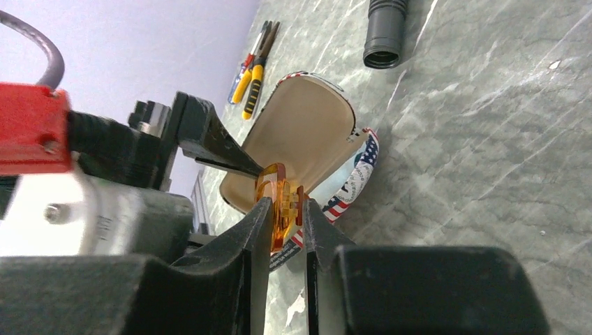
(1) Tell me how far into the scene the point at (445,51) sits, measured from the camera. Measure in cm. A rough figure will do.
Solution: 17 cm.
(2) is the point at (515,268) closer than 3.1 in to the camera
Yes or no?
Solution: Yes.
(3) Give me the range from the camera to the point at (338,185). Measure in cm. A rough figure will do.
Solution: 17 cm.
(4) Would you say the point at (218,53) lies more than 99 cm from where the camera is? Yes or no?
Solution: No.
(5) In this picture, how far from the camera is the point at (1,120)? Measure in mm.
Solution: 127 mm.
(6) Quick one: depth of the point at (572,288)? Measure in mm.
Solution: 100 mm.
